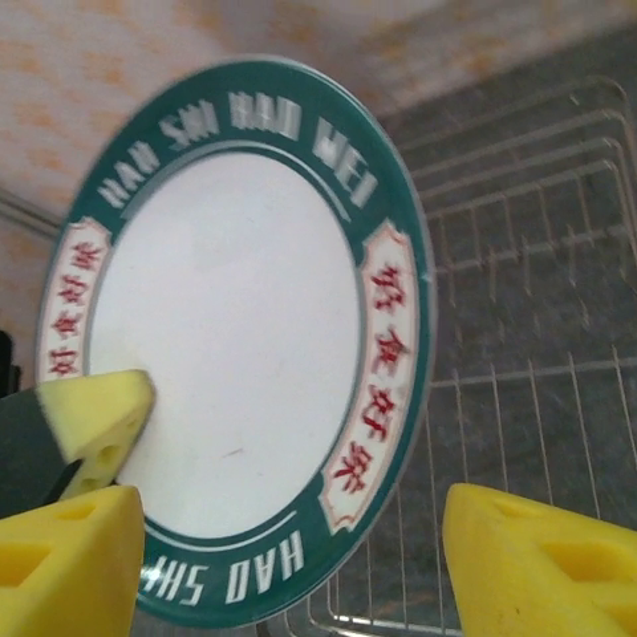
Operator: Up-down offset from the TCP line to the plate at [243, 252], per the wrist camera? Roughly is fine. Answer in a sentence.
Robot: Offset is 13 millimeters up.
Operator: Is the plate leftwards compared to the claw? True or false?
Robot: true
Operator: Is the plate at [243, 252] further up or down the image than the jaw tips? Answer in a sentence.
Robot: In the image, the plate at [243, 252] appears further up.
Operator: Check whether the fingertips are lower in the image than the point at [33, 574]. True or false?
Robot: False.
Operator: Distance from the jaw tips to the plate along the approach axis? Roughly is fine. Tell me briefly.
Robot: The plate: 101 millimeters.
